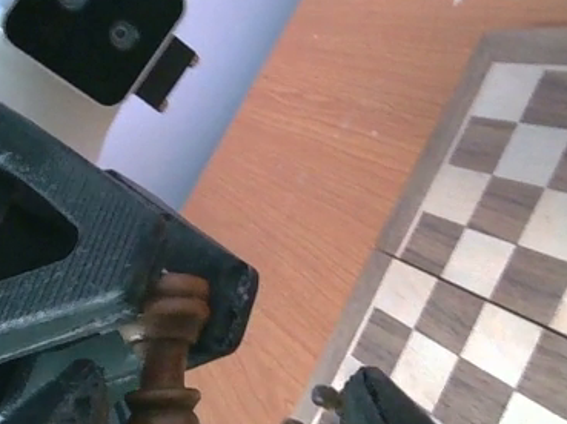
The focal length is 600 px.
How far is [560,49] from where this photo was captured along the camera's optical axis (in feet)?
1.031

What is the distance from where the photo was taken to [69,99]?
16.7 centimetres

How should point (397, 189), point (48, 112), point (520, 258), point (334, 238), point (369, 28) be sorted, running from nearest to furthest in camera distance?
point (48, 112)
point (520, 258)
point (397, 189)
point (334, 238)
point (369, 28)

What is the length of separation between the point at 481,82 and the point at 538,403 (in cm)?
17.5

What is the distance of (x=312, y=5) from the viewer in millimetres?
585

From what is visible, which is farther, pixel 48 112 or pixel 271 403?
pixel 271 403

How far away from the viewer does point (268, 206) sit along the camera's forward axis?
507 mm

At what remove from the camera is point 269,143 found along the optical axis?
0.546 m

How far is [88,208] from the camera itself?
0.098m

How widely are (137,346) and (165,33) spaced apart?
107 millimetres

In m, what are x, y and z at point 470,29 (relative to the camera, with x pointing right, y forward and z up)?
(0.123, 0.404, 0.120)

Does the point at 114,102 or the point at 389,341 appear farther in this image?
the point at 389,341

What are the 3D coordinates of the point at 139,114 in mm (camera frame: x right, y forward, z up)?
(-156, 632, 105)

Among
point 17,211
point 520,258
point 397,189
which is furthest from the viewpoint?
point 397,189

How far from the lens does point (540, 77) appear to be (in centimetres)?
31.6

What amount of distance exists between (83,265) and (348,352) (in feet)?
0.879

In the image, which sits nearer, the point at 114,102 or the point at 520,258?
the point at 114,102

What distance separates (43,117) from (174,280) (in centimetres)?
9.6

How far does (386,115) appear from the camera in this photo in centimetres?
43.5

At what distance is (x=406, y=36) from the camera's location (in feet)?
1.490

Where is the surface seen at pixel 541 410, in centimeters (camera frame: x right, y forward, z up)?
(10.2, 25.3, -7.9)

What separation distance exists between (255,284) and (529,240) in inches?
8.45

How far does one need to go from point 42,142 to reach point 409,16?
39.9 cm
